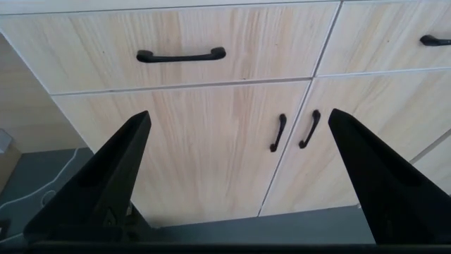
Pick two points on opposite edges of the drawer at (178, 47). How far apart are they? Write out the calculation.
True size ≈ 43.5 cm
Endpoints: (21, 55), (324, 41)
Size in the image = √((324 - 21)² + (55 - 41)²) = 303 px
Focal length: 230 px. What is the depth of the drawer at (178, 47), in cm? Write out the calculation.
Depth = focal length × true size / size in the image = 230 × 43.5 / 303 = 33.0 cm
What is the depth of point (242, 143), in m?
0.567
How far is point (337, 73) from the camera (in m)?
0.432
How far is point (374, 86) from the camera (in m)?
0.486
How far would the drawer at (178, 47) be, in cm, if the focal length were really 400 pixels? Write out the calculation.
Depth = focal length × true size / size in the image = 400 × 43.5 / 303 = 57.4 cm
